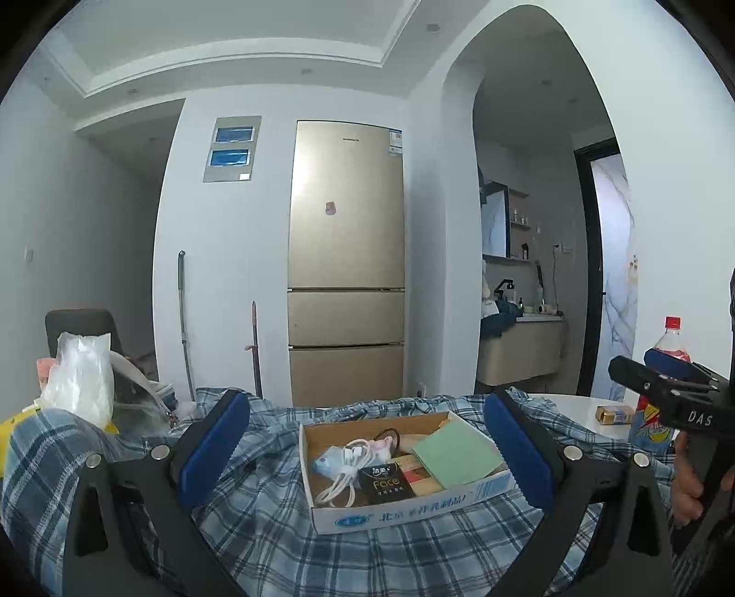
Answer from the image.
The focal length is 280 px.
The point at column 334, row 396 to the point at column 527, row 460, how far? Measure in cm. 122.9 cm
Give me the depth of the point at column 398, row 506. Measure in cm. It's roughly 21.5 cm from the lens.
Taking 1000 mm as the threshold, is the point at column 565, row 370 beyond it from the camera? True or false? true
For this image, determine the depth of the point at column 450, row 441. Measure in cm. Roughly 30.4 cm from the viewpoint.
